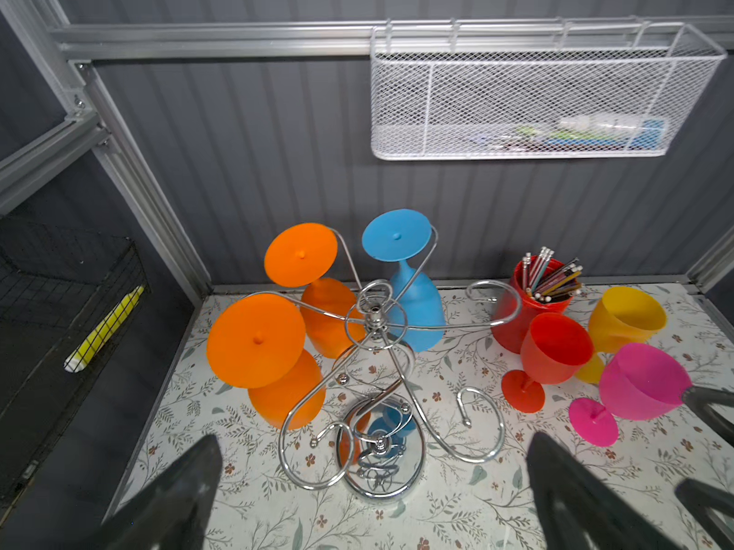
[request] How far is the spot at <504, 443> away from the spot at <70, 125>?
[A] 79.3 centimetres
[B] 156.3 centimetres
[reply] [A]
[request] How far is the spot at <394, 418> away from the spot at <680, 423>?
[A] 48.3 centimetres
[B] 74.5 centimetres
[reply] [A]
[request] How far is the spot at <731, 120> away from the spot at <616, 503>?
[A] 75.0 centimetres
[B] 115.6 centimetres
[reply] [A]
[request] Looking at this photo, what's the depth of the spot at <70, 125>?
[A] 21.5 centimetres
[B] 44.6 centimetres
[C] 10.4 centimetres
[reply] [B]
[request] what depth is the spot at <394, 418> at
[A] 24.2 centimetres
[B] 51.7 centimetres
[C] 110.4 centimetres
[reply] [B]
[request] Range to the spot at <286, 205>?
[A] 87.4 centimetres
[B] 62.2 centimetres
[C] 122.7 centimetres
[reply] [B]
